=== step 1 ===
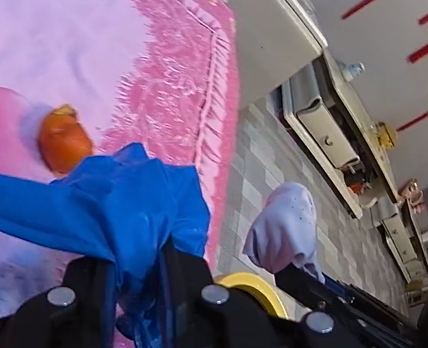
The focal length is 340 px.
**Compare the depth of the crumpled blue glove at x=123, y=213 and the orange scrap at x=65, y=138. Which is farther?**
The orange scrap.

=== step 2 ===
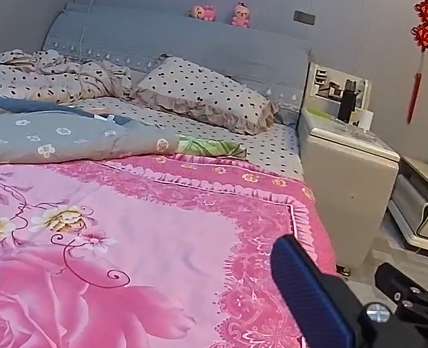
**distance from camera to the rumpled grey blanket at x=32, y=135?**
0.812 m.

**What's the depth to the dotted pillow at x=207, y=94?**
1.866 m.

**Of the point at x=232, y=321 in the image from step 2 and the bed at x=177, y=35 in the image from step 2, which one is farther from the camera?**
The bed at x=177, y=35 in the image from step 2.

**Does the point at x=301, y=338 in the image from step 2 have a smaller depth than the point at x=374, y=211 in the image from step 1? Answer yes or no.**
Yes.

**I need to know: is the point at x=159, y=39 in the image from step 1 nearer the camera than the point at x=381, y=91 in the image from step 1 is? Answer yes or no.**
Yes.

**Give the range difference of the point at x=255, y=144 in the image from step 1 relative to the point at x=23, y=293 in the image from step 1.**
1.595 m.

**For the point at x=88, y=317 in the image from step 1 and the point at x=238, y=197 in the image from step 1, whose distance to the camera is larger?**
The point at x=238, y=197 in the image from step 1.

